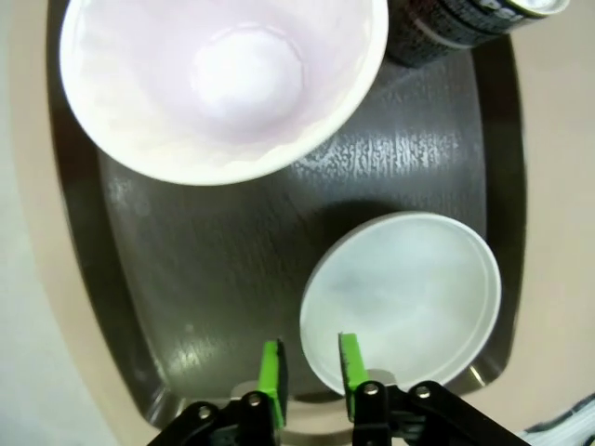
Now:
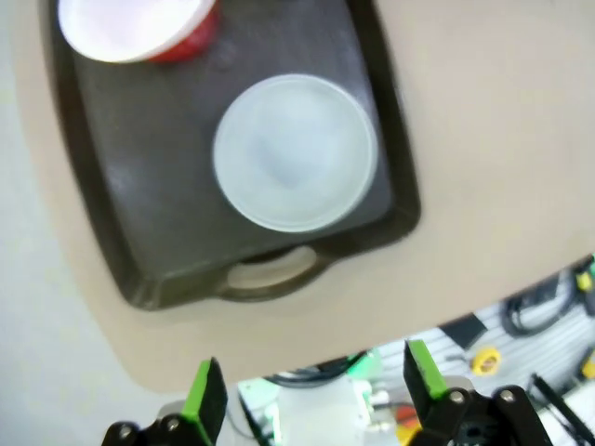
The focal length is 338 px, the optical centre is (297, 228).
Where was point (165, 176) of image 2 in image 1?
[212, 292]
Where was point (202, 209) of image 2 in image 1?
[255, 338]
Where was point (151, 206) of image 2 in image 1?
[186, 323]
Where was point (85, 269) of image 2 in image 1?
[93, 368]
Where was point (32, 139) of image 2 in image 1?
[29, 196]
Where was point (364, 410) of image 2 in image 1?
out of view
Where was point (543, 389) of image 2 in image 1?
out of view
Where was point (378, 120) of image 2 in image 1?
hidden
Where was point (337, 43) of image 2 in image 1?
[464, 151]
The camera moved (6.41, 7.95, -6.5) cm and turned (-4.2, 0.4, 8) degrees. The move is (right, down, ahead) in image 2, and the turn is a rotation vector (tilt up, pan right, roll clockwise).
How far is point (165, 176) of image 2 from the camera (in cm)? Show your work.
Match in image 1: (212, 292)
Lens distortion: too large to triangulate
Depth ≈ 28.0 cm
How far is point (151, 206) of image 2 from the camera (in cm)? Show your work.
Match in image 1: (186, 323)
Lens distortion: too large to triangulate
Depth ≈ 28.6 cm
